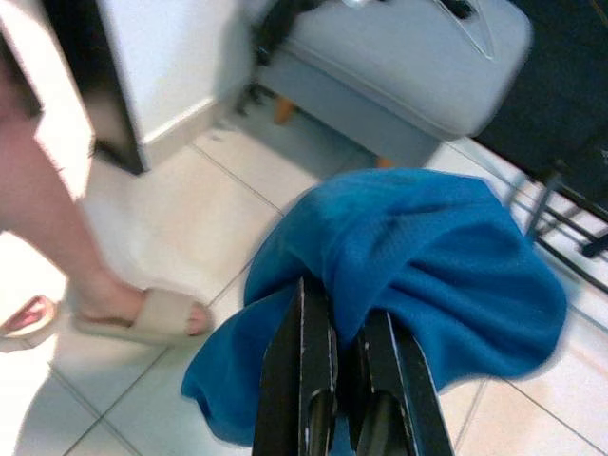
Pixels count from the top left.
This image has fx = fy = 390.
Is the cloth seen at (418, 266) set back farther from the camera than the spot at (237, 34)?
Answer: nope
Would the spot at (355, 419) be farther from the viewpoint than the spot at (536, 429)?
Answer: nope
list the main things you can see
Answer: blue cloth, black gripper, person's legs, sandals, grey upholstered seat, tiled floor
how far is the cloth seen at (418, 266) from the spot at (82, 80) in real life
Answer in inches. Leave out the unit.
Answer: 34.1
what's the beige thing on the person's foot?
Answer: It's an open-toed slide sandal.
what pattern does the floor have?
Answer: The floor has a grid of light tiles with darker lines between them.
